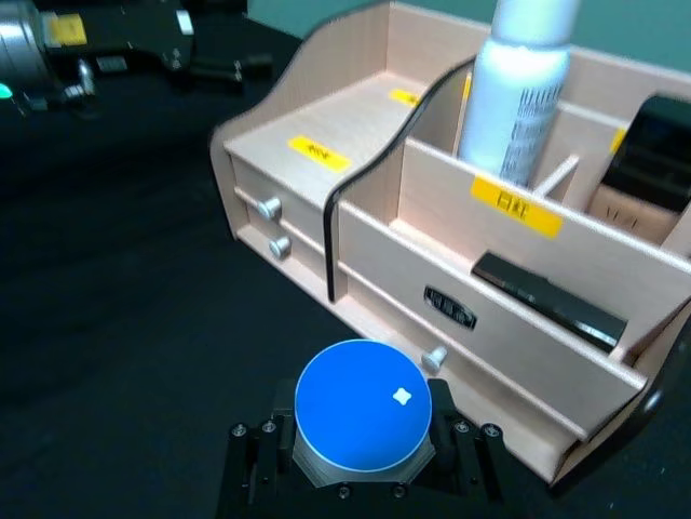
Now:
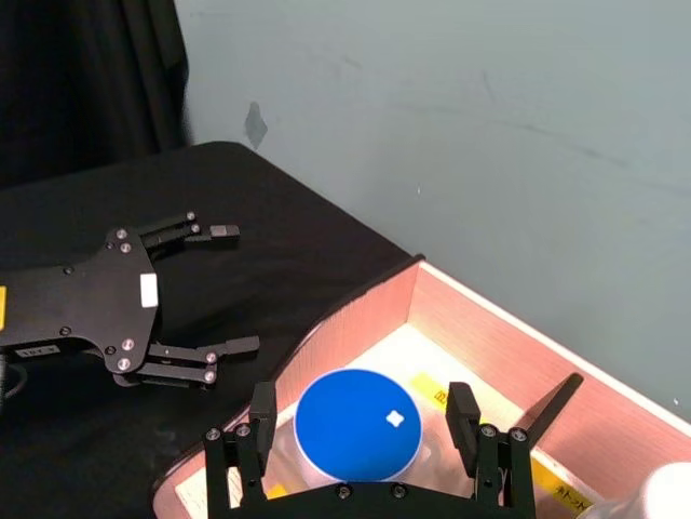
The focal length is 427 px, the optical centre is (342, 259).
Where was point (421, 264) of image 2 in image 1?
[391, 4]
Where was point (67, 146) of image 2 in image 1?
hidden
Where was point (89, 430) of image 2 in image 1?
[147, 186]
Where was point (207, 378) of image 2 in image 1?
[237, 77]
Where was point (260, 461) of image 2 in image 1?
on the gripper
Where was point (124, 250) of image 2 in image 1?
[162, 1]
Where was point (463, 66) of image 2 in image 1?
out of view
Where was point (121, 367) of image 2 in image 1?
[175, 66]
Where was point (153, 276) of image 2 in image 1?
[186, 11]
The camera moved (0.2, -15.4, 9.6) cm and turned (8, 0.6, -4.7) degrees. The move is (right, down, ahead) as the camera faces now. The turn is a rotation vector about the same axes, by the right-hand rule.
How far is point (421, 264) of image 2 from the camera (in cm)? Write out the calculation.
Match in image 1: (391, 4)
Lens distortion: small
Without the rotation = (391, 4) rotated by (-8, -0.6, 4.7) degrees = (400, 84)
Disparity in y = 84 − 264 = -180 px
Pixels from centre = 84 − 259 = -175 px
Depth = (focal length × move down − pixels from centre × move ahead) ÷ disparity = (427 × (-15.4) − (-175) × 9.6) ÷ (-180) = (-6575.8 − (-1680)) ÷ (-180) = -4895.8 ÷ (-180) = 27.2 cm
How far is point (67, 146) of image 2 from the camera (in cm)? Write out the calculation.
Match in image 1: hidden, so can't triangulate
Depth by eye ≈ 79.6 cm
